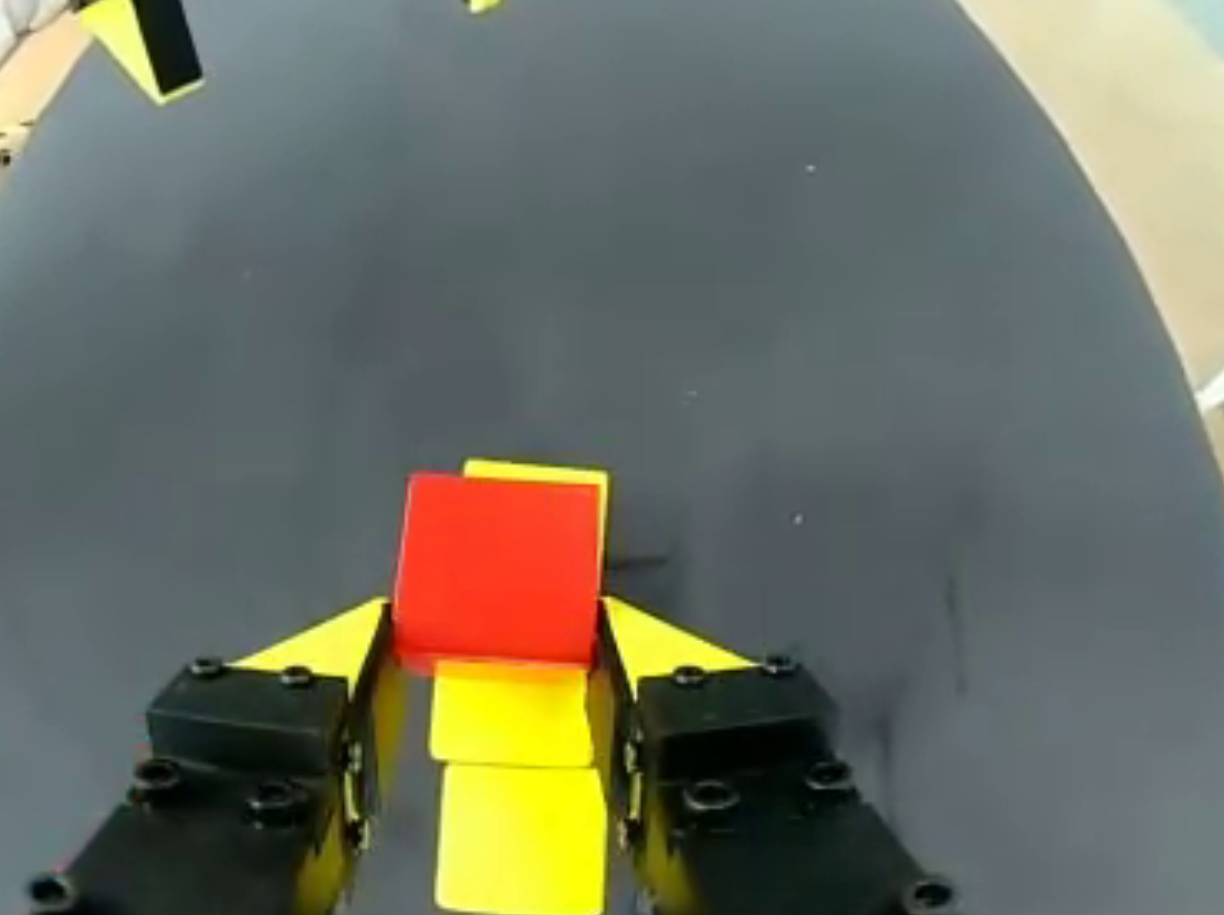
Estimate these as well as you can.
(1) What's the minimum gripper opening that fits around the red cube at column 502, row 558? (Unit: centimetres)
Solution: 3 cm
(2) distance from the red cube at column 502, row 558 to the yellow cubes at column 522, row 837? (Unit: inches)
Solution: 2 in
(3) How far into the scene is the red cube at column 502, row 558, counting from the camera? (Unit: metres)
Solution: 0.10 m
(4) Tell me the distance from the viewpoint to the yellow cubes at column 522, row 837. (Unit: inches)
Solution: 4 in
